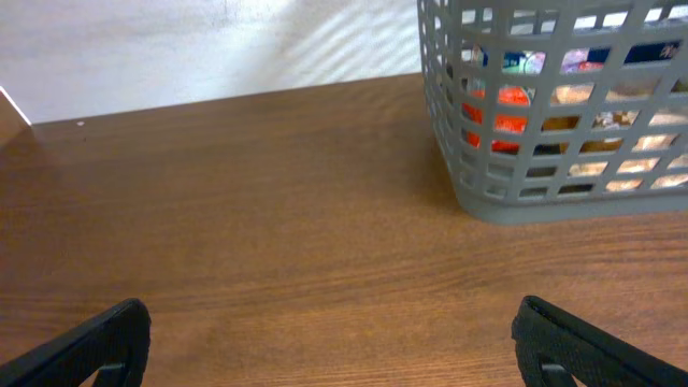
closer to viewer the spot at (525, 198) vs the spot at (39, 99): the spot at (525, 198)
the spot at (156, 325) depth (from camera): 28.9cm
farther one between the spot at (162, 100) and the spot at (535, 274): the spot at (162, 100)
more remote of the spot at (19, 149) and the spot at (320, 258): the spot at (19, 149)
